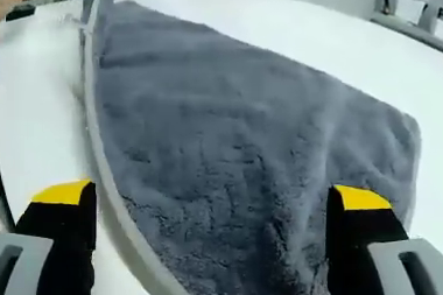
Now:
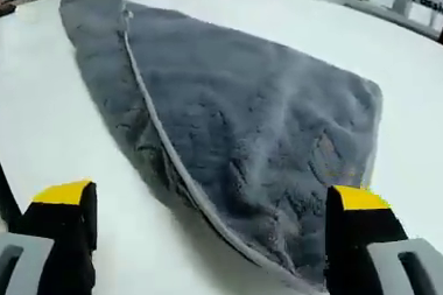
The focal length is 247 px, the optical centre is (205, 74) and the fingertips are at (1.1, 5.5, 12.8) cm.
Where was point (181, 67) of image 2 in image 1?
[210, 93]
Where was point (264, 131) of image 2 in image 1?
[307, 183]
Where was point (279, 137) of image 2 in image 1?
[321, 189]
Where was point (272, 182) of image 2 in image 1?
[310, 244]
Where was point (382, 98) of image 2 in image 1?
[421, 137]
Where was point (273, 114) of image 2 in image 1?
[314, 160]
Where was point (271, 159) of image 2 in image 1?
[312, 216]
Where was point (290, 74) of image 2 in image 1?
[328, 107]
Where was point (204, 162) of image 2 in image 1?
[240, 220]
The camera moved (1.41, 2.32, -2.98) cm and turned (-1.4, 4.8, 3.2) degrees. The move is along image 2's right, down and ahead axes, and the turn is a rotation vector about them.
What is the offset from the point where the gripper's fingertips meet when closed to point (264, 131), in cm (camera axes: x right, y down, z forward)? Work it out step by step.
Match in image 1: (307, 183)
Lens distortion: too large to triangulate
Estimated depth ~ 19.3 cm
Right of the camera ~ 4.7 cm
Down from the camera ~ 4.6 cm
Offset = (right, down, depth) - fingertips = (4.7, 4.6, 19.3) - (1.1, 5.5, 12.8) = (3.6, -0.9, 6.5) cm
Would the fingertips close on that exact spot? no
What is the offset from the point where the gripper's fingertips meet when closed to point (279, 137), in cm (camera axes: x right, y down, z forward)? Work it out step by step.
Match in image 1: (321, 189)
Lens distortion: too large to triangulate
Estimated depth ~ 18.7 cm
Right of the camera ~ 5.9 cm
Down from the camera ~ 5.0 cm
Offset = (right, down, depth) - fingertips = (5.9, 5.0, 18.7) - (1.1, 5.5, 12.8) = (4.8, -0.5, 5.9) cm
Would the fingertips close on that exact spot? no
